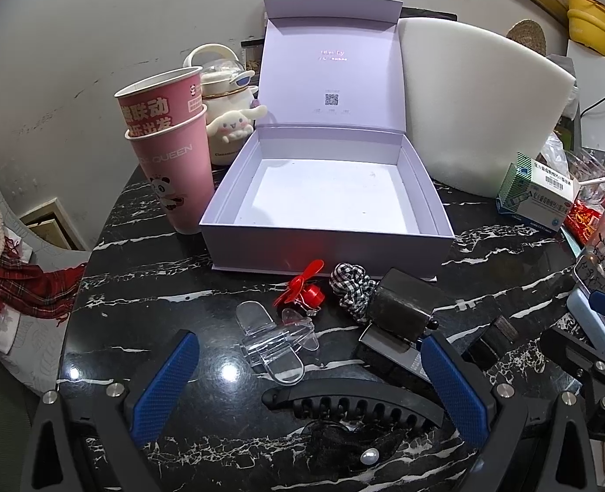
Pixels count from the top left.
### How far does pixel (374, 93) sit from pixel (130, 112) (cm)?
32.7

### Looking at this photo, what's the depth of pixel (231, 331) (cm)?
21.2

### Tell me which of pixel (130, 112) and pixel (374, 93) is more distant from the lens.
pixel (374, 93)

